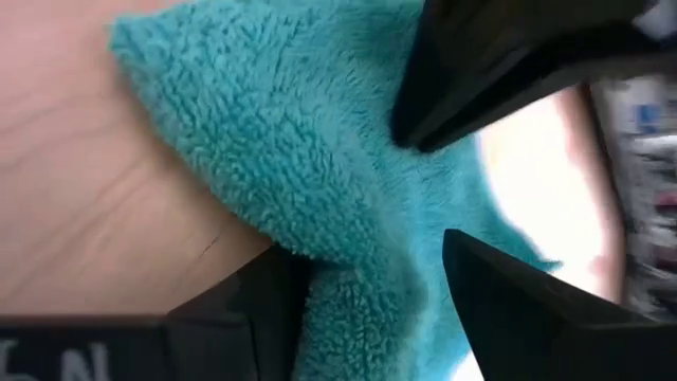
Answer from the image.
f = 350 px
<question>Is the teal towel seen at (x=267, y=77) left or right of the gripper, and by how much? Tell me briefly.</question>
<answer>Estimate: 2.9 cm to the left.</answer>
